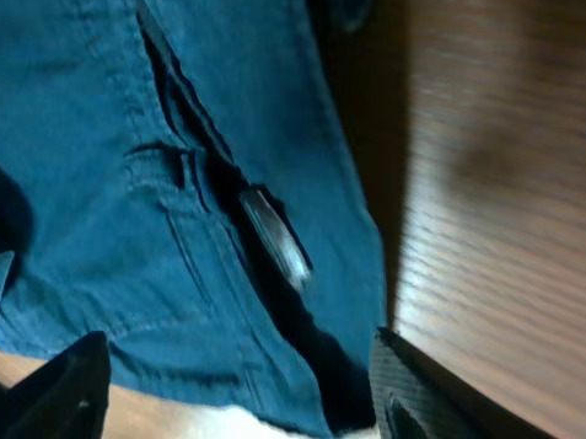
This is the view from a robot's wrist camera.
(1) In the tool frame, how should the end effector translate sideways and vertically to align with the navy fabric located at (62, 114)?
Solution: left by 6.4 centimetres, up by 4.5 centimetres
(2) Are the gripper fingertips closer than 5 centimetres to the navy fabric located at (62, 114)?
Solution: no
